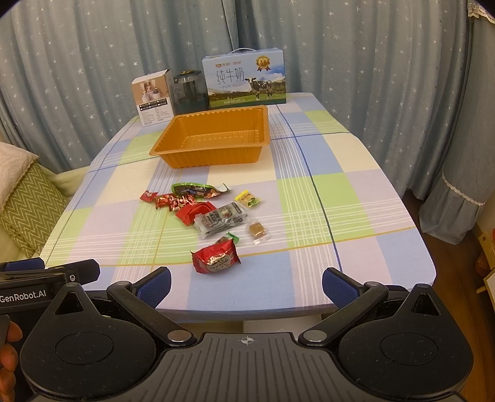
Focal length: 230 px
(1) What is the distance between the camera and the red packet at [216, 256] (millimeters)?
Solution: The red packet at [216, 256] sits about 306 mm away.
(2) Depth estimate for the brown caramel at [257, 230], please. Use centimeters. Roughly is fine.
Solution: 37 cm.
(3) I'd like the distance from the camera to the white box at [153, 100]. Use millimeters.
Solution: Maybe 721 mm.
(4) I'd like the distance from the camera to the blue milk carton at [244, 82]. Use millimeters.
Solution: I'd estimate 708 mm.
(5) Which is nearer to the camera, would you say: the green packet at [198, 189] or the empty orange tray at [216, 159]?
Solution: The green packet.
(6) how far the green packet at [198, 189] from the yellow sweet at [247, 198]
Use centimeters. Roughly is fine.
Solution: Best guess: 10 cm.
